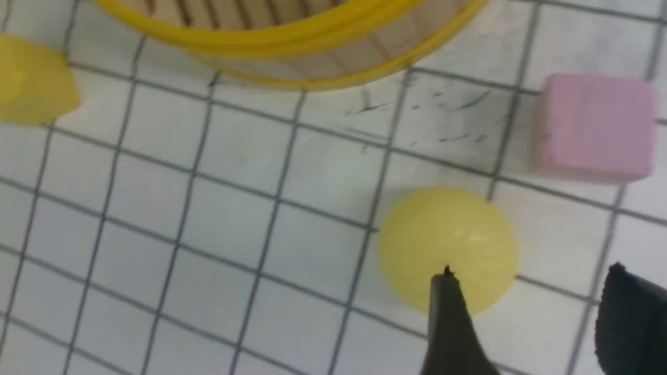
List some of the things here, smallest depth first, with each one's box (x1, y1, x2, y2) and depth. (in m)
pink block: [534, 74, 657, 184]; 0.165 m
yellow basket: [95, 0, 487, 90]; 0.175 m
yellow round object: [377, 188, 518, 315]; 0.187 m
yellow block: [0, 34, 80, 126]; 0.245 m

